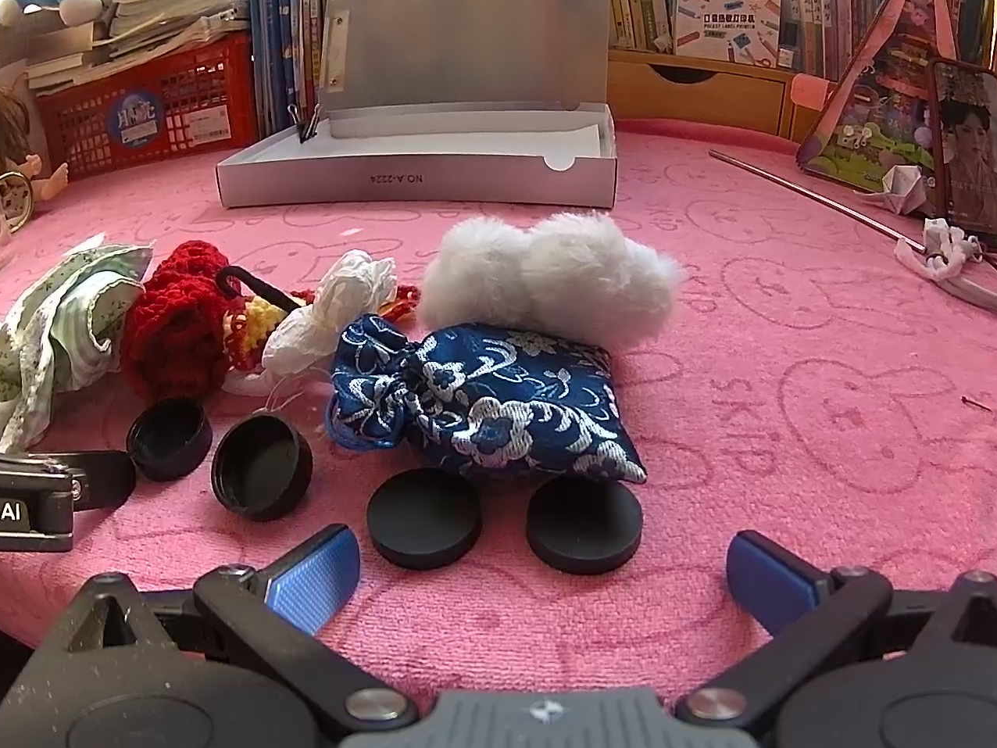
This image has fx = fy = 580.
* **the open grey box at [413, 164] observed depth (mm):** 358
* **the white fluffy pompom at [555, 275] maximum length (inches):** 3.4
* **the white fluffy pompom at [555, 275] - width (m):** 0.039
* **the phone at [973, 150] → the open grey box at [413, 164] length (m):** 0.440
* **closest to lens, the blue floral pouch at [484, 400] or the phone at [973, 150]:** blue floral pouch
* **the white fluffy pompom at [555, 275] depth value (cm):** 18.0
